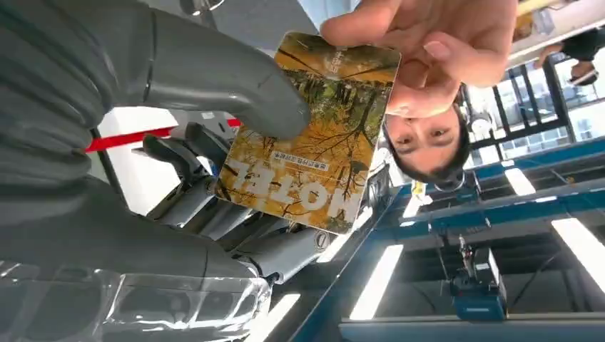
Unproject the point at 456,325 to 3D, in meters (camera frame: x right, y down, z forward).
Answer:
(0.990, 0.982, 1.976)

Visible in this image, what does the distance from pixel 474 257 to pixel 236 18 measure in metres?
2.333

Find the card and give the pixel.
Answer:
[310,135]

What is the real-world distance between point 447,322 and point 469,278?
0.344m

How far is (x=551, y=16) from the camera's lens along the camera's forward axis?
2032 millimetres

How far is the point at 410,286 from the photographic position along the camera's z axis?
10.995ft

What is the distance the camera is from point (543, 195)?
140.20 inches

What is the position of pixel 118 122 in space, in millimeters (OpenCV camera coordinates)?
(-1907, -533, 3176)

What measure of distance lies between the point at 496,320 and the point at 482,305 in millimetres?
169

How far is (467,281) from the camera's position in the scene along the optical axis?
192.6 centimetres

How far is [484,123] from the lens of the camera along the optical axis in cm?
172.4

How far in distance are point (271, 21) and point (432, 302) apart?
9.754ft

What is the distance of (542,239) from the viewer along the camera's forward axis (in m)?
2.983

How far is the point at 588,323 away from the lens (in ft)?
5.319

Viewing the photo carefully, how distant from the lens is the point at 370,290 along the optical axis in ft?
9.857
